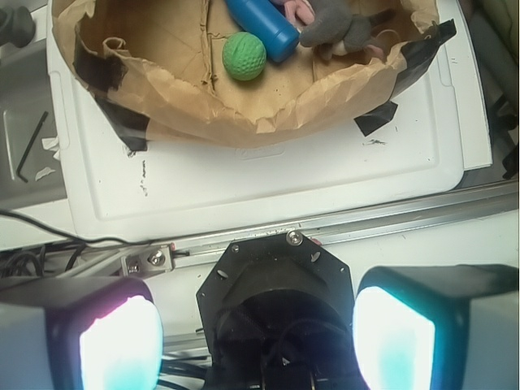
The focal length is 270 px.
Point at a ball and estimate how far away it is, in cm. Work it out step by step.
Location: (244, 56)
Opposite edges: (244, 32), (244, 80)
Apparent span = 80 − 32 = 48 px
True span ≈ 4.0 cm
Distance from the camera = focal length × true span ÷ apparent span = 270 × 4.0 ÷ 48 = 22.5 cm
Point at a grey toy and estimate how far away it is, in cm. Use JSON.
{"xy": [340, 32], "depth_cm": 22.3}
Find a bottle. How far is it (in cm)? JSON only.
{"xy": [257, 16], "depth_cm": 23.4}
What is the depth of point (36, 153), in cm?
26.1
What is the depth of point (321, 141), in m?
0.26
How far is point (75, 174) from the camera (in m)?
0.26
